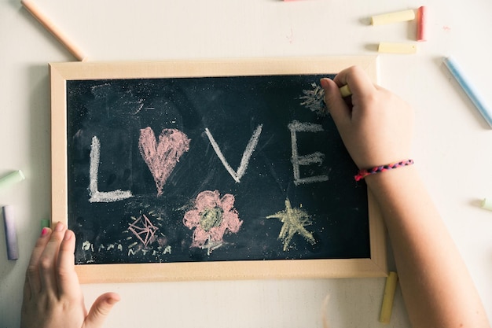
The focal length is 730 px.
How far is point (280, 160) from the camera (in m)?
0.70
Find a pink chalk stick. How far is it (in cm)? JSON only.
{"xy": [421, 23], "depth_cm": 70.6}
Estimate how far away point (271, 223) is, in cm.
70.0
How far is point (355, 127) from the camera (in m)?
0.68
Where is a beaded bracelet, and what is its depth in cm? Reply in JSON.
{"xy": [381, 169], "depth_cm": 67.8}
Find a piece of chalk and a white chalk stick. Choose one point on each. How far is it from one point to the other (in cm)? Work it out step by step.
Piece of chalk: at (388, 297), depth ≈ 69.6 cm
White chalk stick: at (393, 17), depth ≈ 70.6 cm
Difference in the image plane ≈ 26.9 cm
Depth difference = 70.6 - 69.6 = 1.0 cm
Distance = sqrt(difference in the image plane^2 + depth difference^2) = sqrt(26.9^2 + 1.0^2) = 26.9 cm
